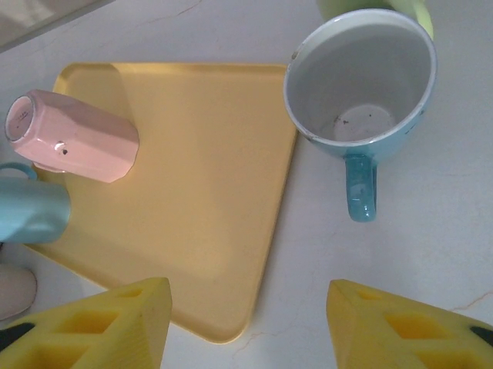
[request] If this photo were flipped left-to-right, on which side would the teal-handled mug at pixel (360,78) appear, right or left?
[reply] Left
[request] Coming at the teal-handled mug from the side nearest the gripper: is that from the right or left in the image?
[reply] Left
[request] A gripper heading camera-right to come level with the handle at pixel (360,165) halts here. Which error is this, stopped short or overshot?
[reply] Stopped short
